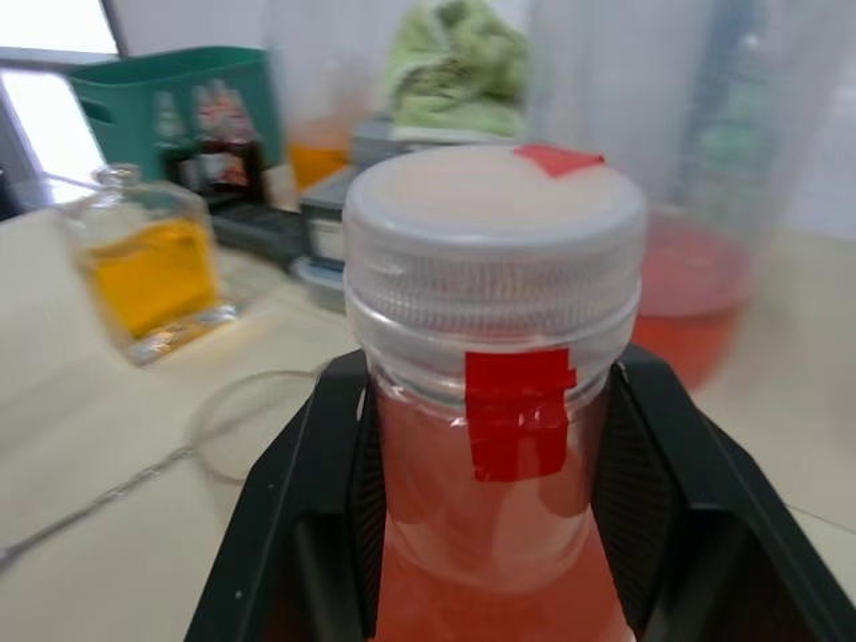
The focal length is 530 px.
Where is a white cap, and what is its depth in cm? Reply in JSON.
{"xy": [483, 253], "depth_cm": 5.5}
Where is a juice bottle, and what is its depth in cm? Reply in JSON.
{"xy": [491, 314], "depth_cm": 5.8}
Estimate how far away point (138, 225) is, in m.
0.377
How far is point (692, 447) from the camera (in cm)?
6.1
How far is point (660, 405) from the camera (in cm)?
6.6
